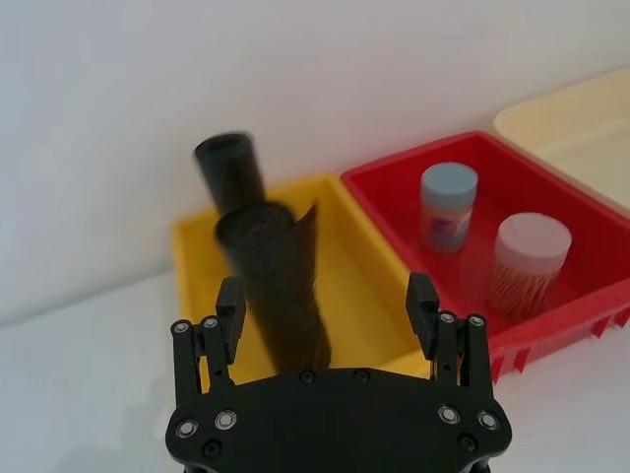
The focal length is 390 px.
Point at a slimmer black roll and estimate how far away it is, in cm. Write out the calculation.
Pixel: (226, 157)
Endpoints: (205, 180), (256, 162)
Size in pixels = sqrt((256 - 205)^2 + (180 - 162)^2) = 54 px
Physical size: about 4.3 cm
Depth = focal length * physical size / size in pixels = 390 * 4.3 / 54 = 31.1 cm
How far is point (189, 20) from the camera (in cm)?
30.4
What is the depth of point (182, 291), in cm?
32.0
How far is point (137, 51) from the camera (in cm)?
30.1
